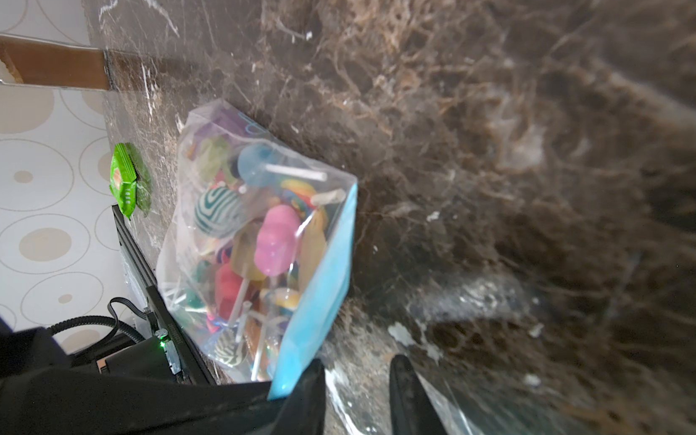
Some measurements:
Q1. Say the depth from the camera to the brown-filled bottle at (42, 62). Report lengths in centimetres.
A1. Around 28.1 cm.

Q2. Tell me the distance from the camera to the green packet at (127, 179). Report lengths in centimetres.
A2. Around 33.4 cm.

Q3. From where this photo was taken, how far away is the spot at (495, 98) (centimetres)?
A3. Around 6.4 cm.

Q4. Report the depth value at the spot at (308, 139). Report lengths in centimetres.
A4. Around 11.2 cm.

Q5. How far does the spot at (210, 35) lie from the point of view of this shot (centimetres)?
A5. Around 14.8 cm.

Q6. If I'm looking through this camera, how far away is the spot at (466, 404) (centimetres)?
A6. Around 8.8 cm.

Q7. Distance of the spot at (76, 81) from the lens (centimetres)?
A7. Around 30.2 cm.

